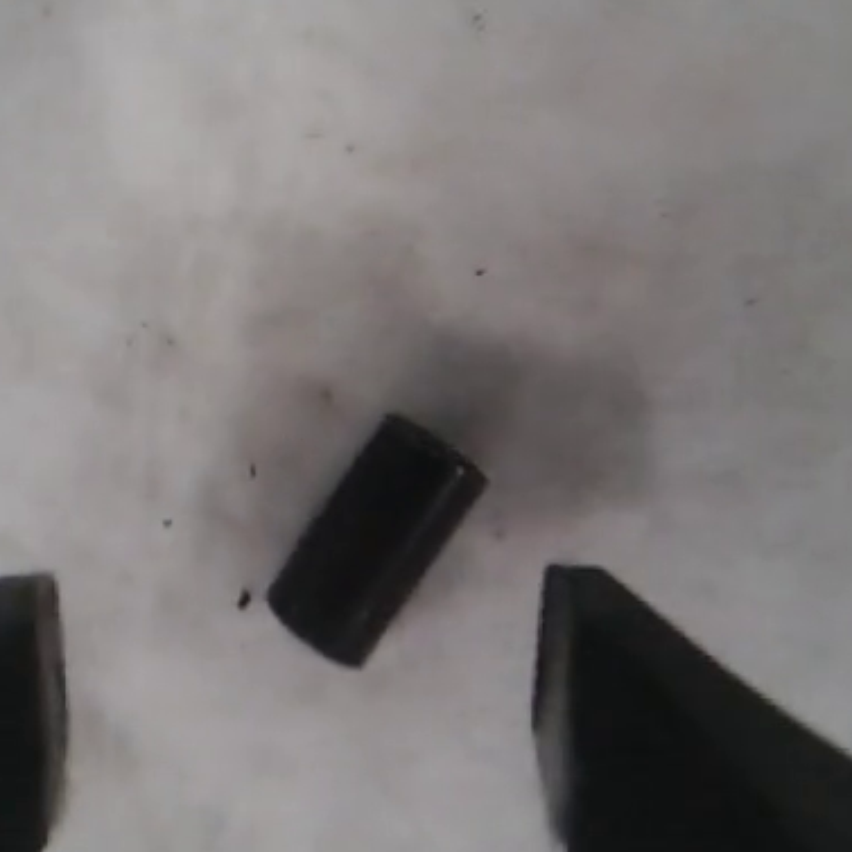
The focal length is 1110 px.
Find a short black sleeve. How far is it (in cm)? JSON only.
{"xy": [378, 536], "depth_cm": 15.2}
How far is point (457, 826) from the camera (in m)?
0.167
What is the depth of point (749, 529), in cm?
16.0
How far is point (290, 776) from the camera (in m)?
0.171
